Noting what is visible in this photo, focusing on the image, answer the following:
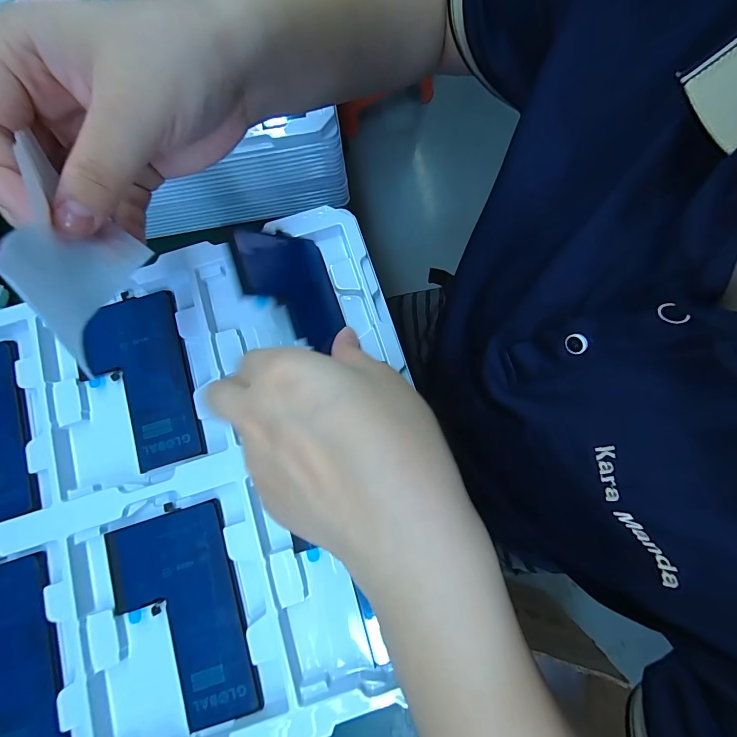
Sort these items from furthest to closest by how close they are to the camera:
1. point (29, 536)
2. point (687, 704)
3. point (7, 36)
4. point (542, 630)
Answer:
point (542, 630)
point (29, 536)
point (687, 704)
point (7, 36)

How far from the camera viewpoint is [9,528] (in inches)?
7.81

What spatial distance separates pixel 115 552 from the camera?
20.2 centimetres

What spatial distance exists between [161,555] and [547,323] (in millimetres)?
261

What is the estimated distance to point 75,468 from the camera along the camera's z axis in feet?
0.697

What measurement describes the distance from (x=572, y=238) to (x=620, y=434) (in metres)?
0.107

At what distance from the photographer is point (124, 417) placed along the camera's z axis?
8.55 inches

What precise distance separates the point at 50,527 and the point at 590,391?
309 mm

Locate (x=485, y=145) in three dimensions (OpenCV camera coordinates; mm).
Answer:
(408, -778, 1234)

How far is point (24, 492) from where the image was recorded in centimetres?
20.6

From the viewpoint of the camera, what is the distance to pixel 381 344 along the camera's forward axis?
217 millimetres

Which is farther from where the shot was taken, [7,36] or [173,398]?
[173,398]

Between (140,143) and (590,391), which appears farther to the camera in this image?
(590,391)

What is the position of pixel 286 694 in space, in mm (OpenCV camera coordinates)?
(-43, 168, 183)

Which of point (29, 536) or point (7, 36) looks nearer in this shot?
point (7, 36)

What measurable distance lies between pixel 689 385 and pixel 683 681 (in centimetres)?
13.1

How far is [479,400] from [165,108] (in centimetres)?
25.6

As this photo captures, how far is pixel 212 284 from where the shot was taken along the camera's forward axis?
23.4cm

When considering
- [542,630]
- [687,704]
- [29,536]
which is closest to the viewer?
[687,704]

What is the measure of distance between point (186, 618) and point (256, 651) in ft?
0.139

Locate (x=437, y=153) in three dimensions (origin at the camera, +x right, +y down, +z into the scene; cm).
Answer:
(23.2, -72.4, 119.0)

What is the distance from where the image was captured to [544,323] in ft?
0.706

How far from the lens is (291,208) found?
0.392 m
